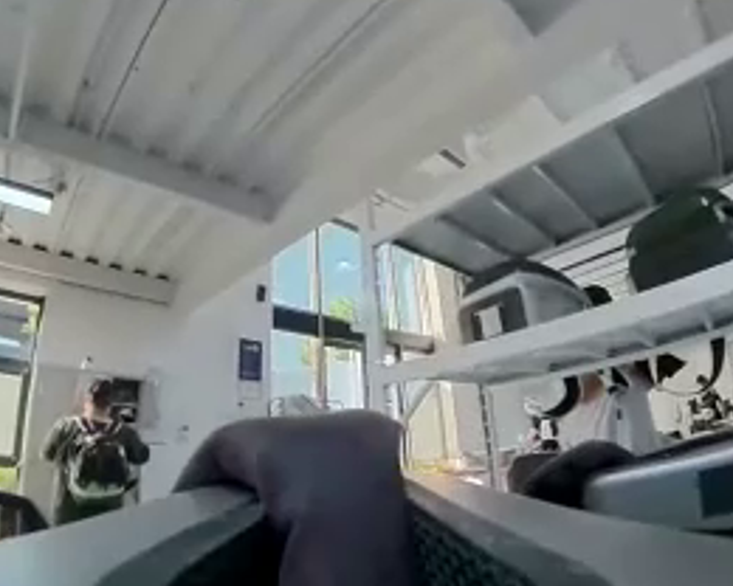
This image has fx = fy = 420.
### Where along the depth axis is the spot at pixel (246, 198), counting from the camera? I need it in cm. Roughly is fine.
273 cm

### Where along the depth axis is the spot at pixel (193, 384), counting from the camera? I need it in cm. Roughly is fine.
398 cm

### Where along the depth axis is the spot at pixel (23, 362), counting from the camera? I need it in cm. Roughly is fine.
313 cm

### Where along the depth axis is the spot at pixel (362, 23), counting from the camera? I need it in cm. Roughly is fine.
166 cm

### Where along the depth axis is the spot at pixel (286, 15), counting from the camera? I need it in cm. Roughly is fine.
158 cm

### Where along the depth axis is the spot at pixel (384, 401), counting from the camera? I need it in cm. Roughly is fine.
114 cm

